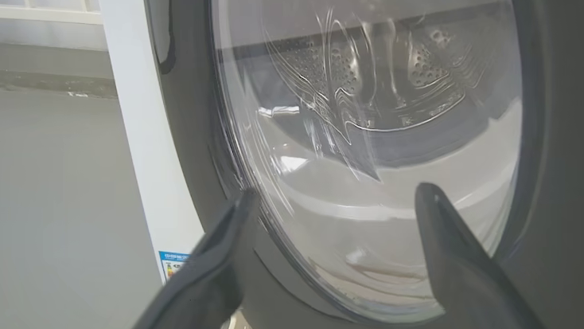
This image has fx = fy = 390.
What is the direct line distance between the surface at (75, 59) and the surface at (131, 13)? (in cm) 106.6
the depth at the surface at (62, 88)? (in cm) 127.0
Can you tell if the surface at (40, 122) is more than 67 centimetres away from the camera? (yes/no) Yes.
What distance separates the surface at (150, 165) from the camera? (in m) 0.505
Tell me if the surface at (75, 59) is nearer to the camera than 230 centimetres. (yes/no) Yes.
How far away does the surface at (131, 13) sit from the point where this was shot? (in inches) 15.9
